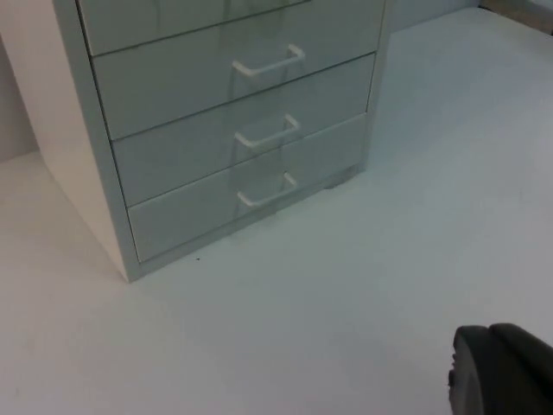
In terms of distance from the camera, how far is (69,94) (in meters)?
0.415

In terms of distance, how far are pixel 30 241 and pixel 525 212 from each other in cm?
58.8

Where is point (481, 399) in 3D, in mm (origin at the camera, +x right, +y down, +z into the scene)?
(35, 31, 92)

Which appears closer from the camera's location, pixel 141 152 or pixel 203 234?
pixel 141 152

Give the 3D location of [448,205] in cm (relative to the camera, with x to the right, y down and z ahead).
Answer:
(21.2, -1.5, 66.7)

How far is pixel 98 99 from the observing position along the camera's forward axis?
41.4 cm

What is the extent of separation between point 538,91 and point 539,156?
202 millimetres

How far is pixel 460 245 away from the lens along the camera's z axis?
24.19 inches

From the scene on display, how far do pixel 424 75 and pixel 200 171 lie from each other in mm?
553

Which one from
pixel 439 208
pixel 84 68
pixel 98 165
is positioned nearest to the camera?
pixel 84 68

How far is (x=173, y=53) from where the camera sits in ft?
1.412

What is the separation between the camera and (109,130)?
1.414 ft

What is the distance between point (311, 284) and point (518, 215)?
285 millimetres

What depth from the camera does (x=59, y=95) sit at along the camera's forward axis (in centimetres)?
45.0

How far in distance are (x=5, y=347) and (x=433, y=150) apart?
58.1 centimetres

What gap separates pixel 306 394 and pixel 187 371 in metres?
0.109

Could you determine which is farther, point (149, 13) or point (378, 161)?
point (378, 161)

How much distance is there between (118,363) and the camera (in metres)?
0.487

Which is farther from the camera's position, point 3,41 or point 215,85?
point 3,41

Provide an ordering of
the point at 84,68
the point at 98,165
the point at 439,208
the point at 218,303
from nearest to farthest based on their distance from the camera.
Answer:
1. the point at 84,68
2. the point at 98,165
3. the point at 218,303
4. the point at 439,208

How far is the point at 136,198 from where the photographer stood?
0.494m

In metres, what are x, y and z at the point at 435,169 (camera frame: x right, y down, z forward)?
(0.210, -0.064, 0.722)

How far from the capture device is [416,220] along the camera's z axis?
0.644 metres
